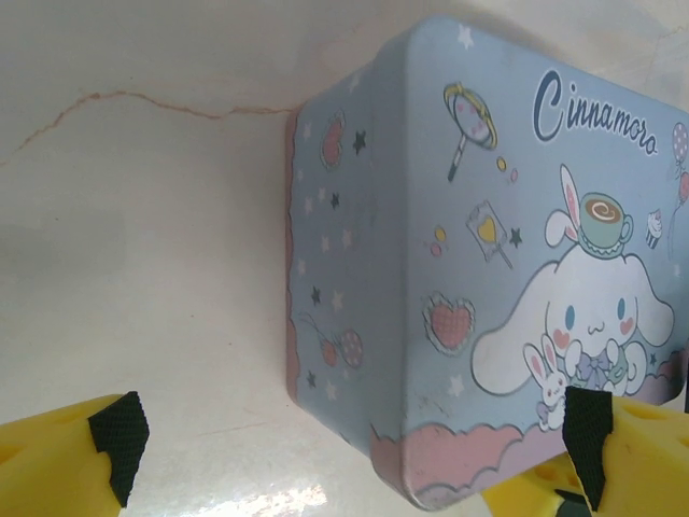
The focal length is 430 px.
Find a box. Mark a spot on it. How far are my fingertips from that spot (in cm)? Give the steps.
Where the fingertips would meet: pixel (352, 415), depth ≈ 9.4 cm
Box: pixel (452, 270), depth ≈ 10.8 cm
Forward = object depth − fingertip depth = 10.8 − 9.4 = 1.4 cm
Right of the fingertips ≈ 2.6 cm
Down from the fingertips ≈ -3.2 cm
Distance = √(forward² + right² + down²) = √(1.4² + 2.6² + (-3.2)²) = 4.4 cm
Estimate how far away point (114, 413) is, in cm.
8.4
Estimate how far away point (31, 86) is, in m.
0.123
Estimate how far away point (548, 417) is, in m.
0.134
